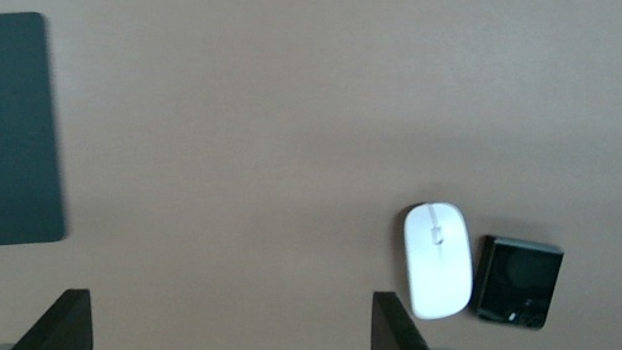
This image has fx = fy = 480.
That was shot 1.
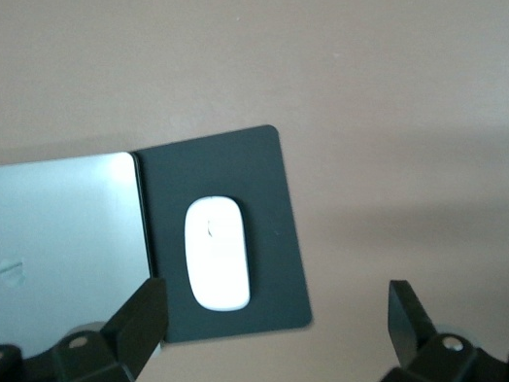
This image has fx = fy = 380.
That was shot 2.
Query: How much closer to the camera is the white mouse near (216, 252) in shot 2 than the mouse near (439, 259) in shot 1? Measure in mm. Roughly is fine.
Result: 73 mm
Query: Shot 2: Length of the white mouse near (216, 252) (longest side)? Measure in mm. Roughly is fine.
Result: 116 mm
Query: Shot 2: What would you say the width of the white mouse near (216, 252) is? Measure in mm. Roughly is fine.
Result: 61 mm
